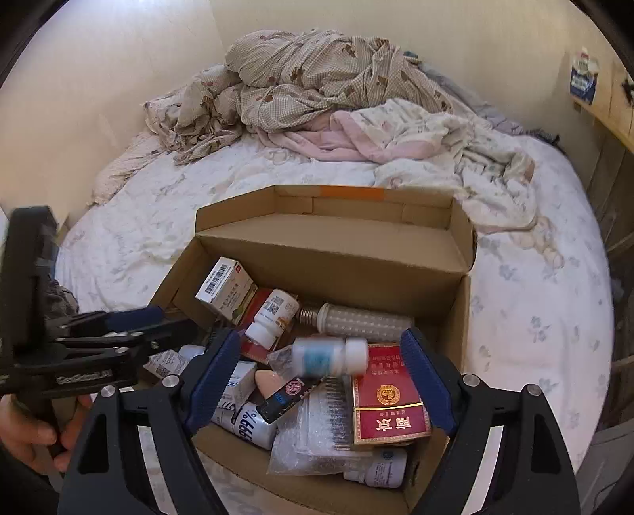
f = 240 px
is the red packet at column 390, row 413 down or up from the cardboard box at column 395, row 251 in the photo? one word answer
down
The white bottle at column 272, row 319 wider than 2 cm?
yes
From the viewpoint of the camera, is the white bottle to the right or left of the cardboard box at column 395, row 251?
left
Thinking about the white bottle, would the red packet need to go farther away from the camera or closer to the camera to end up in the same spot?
farther
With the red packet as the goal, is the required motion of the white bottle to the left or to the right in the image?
right
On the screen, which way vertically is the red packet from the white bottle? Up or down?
down
